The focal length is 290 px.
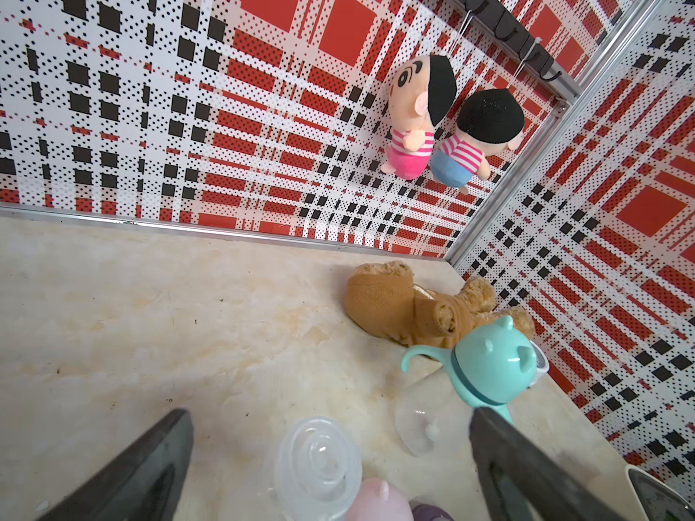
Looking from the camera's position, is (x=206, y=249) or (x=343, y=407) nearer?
(x=343, y=407)

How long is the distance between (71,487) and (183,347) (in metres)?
0.136

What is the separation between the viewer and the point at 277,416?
318mm

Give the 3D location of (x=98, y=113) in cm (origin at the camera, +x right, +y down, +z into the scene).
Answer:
(-33.3, -18.3, 36.7)

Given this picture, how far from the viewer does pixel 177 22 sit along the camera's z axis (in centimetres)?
34.5

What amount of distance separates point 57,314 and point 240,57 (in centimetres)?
37.2

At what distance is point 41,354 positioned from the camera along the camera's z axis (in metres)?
0.256

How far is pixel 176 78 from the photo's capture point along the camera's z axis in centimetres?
38.2

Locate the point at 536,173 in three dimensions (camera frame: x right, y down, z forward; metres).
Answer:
(0.472, -0.205, 0.768)

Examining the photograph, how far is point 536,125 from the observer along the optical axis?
28.99 inches

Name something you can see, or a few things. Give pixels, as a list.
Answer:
- clear bottle [317,464]

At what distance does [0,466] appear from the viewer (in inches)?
7.76

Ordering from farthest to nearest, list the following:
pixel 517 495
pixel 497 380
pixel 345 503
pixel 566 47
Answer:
pixel 566 47 > pixel 497 380 > pixel 345 503 > pixel 517 495

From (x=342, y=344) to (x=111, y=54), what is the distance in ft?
1.520

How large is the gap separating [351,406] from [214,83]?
45.4cm

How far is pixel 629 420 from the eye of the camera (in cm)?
61.9

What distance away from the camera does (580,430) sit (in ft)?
1.855

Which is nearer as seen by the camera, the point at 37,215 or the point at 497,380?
the point at 497,380
